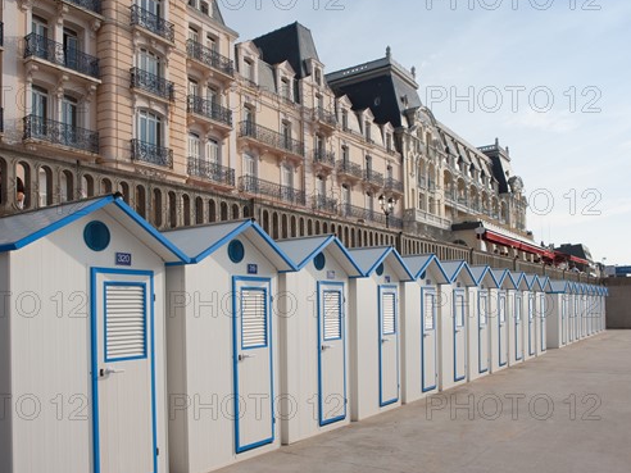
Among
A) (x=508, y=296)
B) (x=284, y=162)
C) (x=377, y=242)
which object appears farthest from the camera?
(x=284, y=162)

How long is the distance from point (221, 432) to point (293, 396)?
168cm

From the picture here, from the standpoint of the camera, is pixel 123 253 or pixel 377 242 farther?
pixel 377 242

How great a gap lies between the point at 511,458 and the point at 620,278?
47.6m

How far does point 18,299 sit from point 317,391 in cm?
540

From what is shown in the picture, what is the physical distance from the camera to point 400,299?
12973 mm

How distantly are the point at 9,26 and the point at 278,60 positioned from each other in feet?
69.2

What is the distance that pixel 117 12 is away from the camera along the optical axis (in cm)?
2557

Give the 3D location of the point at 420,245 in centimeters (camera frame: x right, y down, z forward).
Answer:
(323, 28, 2005)

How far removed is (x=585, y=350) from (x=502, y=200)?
49.5 meters

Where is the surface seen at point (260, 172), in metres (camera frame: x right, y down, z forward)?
(-2.98, -3.51, 35.17)

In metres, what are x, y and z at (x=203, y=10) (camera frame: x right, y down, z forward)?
(-5.49, -11.03, 31.41)

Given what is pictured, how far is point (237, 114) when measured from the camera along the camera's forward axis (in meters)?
33.5

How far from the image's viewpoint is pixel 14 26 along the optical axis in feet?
73.3

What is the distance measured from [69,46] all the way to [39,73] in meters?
2.09

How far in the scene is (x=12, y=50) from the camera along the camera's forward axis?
22149mm

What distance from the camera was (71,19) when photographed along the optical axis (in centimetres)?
2424

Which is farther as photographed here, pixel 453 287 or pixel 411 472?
pixel 453 287

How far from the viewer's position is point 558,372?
1856 centimetres

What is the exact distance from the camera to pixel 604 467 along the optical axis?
26.8ft

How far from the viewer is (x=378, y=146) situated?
46409mm

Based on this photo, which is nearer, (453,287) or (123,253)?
(123,253)

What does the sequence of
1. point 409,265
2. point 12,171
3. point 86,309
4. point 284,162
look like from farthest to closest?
point 284,162 → point 409,265 → point 12,171 → point 86,309
